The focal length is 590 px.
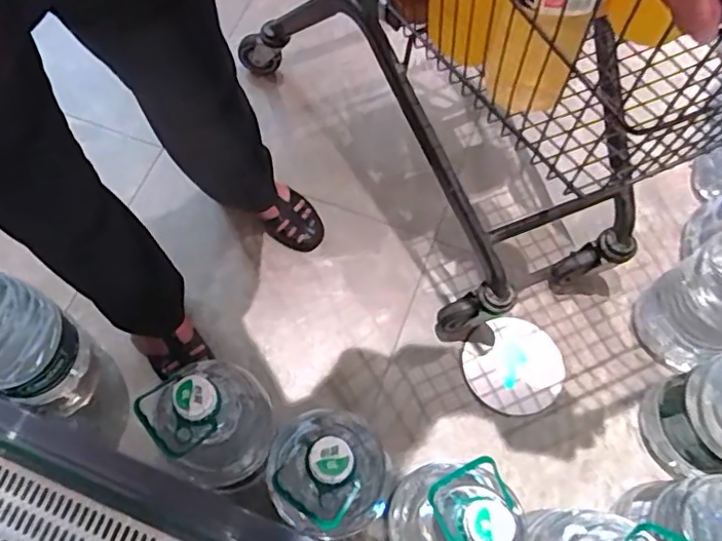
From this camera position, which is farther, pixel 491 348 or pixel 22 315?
pixel 491 348

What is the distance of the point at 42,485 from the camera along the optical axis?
65.7 cm

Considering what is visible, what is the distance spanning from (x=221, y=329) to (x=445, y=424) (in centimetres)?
42.7

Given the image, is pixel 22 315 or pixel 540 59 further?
pixel 22 315

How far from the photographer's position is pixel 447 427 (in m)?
1.00

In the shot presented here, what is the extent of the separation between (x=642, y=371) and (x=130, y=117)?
104.6 cm

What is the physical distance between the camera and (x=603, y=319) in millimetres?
1077

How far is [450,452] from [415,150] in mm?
579

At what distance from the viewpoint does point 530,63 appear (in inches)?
23.92

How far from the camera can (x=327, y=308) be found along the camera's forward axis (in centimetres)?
109.1

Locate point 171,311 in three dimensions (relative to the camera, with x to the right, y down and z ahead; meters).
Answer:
(-0.323, 0.070, 0.972)

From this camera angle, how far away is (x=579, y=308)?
108.1cm

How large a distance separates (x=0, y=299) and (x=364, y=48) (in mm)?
869

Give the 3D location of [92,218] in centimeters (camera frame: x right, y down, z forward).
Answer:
(-34.0, -6.6, 71.8)

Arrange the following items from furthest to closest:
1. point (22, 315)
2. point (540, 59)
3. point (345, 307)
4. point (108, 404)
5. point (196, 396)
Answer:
point (345, 307) → point (108, 404) → point (22, 315) → point (196, 396) → point (540, 59)

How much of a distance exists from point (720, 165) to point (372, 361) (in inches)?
28.03

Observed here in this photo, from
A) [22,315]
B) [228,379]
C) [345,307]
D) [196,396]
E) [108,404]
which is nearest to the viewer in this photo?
[196,396]

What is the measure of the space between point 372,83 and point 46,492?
0.98 metres

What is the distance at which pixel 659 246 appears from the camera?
3.751 feet

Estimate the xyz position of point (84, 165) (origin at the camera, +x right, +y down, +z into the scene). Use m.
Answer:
(-0.336, -0.127, 0.687)

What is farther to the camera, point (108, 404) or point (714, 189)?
point (714, 189)

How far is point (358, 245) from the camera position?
3.674ft

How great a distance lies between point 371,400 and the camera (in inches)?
39.84
